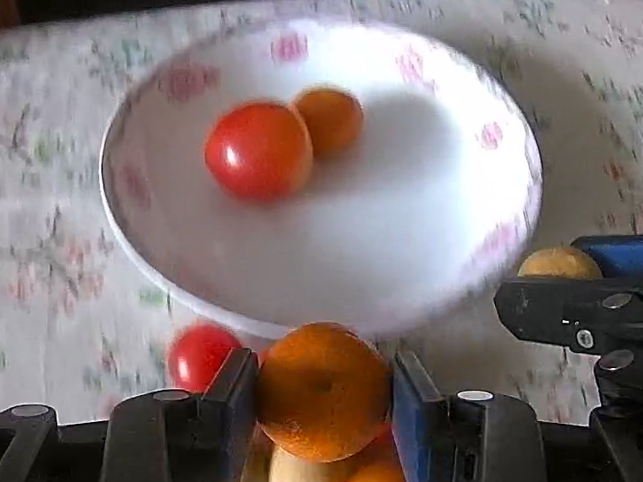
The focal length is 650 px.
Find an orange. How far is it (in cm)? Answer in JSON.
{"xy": [322, 391], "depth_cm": 13.8}
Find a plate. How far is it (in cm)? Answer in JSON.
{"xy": [513, 204], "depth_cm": 25.5}
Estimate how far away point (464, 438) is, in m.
0.105
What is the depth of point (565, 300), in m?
0.154
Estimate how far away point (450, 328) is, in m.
0.249
